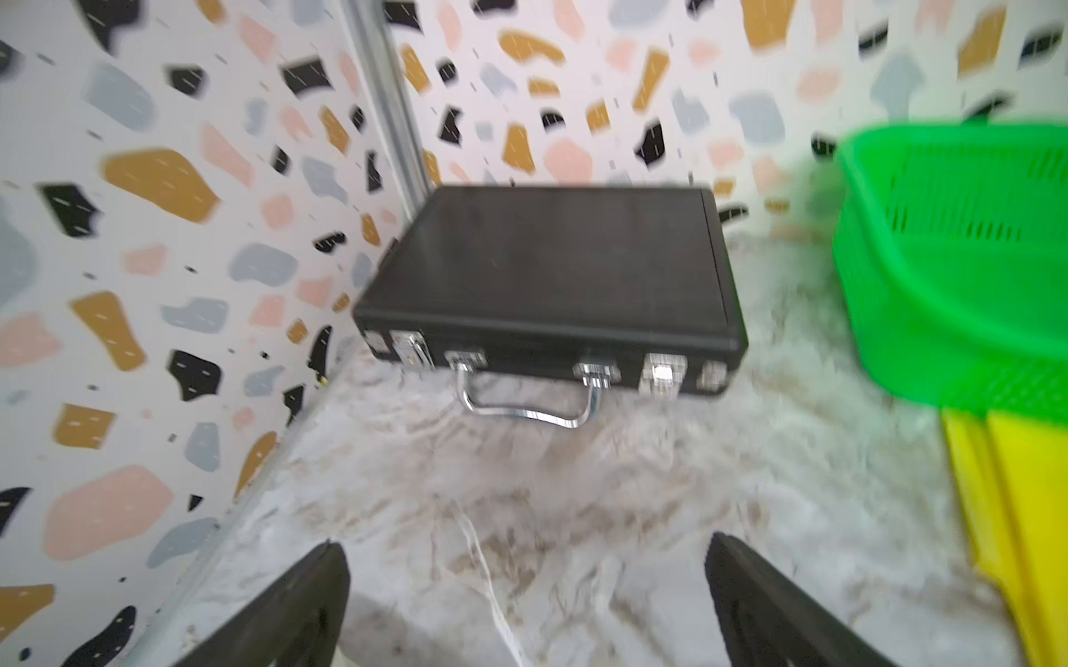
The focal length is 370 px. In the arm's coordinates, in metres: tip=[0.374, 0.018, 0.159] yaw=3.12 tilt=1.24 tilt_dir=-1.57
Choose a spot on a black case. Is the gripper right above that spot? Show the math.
Black case: pixel (543, 276)
Where the gripper would land: (545, 649)
Error right in the image ≈ 0.006 m
Error up in the image ≈ 0.215 m
Image right, in the arm's axes = (cos(yaw), sin(yaw)) = (cos(3.12), sin(3.12)) = (-1.000, 0.022)
Image up, in the arm's axes = (-sin(yaw), cos(yaw)) = (-0.022, -1.000)
Move = error right × image right + error up × image up = 0.006 × (-1.000, 0.022) + 0.215 × (-0.022, -1.000) = (-0.011, -0.215) m
Target = tip + move = (0.374, 0.018) + (-0.011, -0.215) = (0.363, -0.197) m
Distance to move = √((-0.011)² + (-0.215)²) = 0.215 m
Lined up (within 0.02 m)? 0.215 ≥ 0.02, so no
